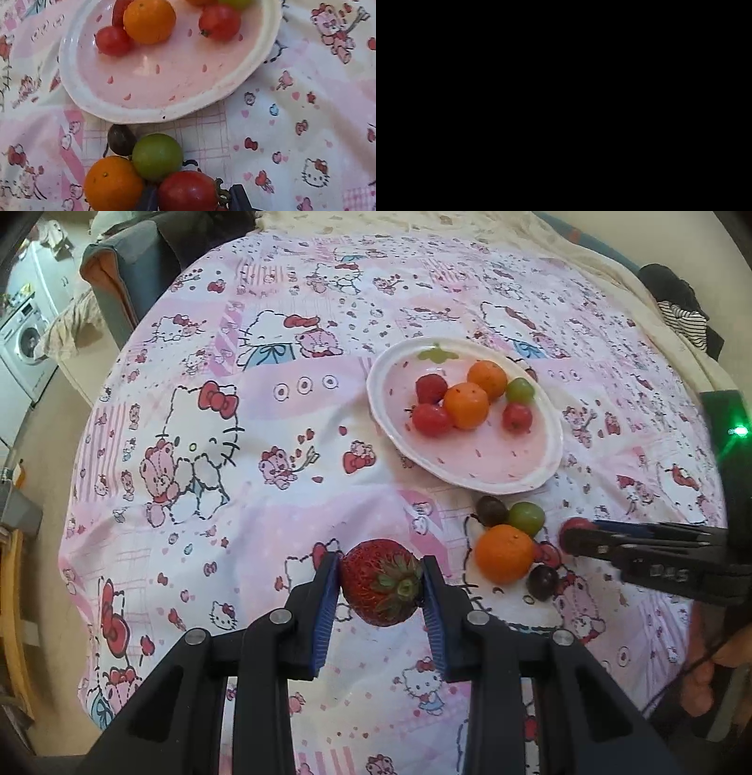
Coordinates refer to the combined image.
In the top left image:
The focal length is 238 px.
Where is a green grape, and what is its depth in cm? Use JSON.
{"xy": [157, 156], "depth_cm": 14.4}
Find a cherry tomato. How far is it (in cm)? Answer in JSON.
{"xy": [188, 196], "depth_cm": 11.8}
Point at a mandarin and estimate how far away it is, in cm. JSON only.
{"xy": [113, 186], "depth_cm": 13.9}
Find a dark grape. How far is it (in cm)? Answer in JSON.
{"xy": [121, 139], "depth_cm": 15.8}
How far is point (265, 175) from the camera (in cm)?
14.1
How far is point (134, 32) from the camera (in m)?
0.177
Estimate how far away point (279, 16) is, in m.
0.148
